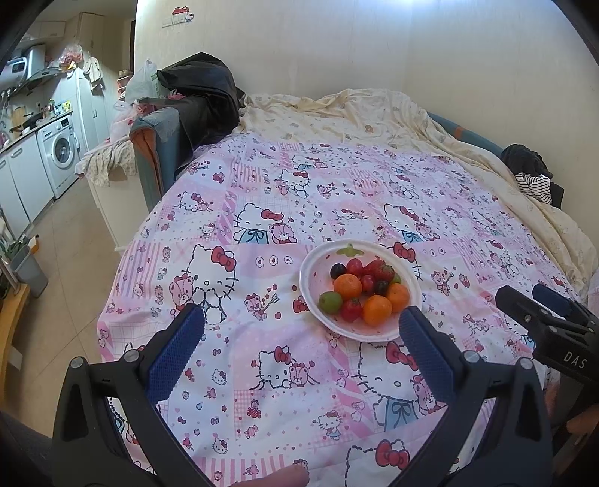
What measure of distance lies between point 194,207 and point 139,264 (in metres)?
0.157

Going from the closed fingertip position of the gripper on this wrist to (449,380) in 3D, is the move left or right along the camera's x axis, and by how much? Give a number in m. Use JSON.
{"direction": "right", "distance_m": 0.050}

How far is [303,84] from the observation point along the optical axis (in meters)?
1.335

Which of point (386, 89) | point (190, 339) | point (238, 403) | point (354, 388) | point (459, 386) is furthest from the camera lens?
point (386, 89)

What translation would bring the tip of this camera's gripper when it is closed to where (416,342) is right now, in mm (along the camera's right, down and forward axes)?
(50, 9, -46)

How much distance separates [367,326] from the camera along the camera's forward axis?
300mm

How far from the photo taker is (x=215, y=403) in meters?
0.188

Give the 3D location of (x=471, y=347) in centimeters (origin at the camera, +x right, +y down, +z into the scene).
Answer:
(26.0, 16.4, 25.2)

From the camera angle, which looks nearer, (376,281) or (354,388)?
(354,388)

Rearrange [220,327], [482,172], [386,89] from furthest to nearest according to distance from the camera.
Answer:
[386,89], [482,172], [220,327]

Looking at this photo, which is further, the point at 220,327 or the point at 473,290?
the point at 473,290

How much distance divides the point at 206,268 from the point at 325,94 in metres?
1.542

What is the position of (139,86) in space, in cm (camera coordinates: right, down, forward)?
(-74.8, -71.3, 68.6)

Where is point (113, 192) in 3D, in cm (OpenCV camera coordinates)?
(-67.7, -17.3, 61.6)

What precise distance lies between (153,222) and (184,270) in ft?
0.384

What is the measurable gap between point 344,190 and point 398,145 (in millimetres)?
689

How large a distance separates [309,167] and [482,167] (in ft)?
2.647

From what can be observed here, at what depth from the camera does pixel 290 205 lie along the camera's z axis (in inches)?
19.63

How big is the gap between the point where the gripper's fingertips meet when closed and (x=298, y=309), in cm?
18.9

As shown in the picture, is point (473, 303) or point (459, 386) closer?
point (459, 386)

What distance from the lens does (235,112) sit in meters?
1.030

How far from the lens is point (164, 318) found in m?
0.253

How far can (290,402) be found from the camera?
0.205m

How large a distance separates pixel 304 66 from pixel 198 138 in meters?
1.022

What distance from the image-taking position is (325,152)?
0.788 m

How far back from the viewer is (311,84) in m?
1.337

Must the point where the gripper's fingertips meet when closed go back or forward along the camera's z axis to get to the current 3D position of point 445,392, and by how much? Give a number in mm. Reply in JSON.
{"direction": "back", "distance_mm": 76}
